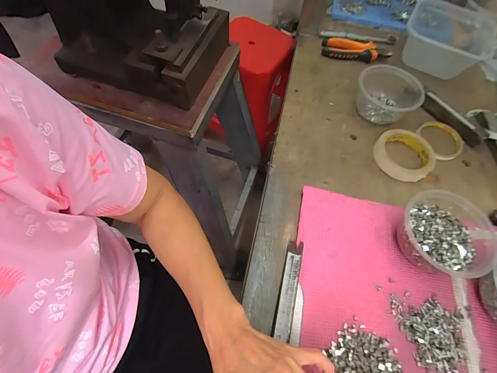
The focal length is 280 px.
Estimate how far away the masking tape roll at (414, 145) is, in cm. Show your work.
Opposite edges: (373, 154), (435, 154)
Real size ≈ 10.9 cm
Size in pixels = 435 - 373 = 62 px
Depth = focal length × real size / size in pixels = 280 × 10.9 / 62 = 49.2 cm
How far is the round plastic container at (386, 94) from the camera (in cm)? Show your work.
Opposite edges: (356, 95), (425, 95)
Real size ≈ 13.1 cm
Size in pixels = 425 - 356 = 69 px
Depth = focal length × real size / size in pixels = 280 × 13.1 / 69 = 53.2 cm
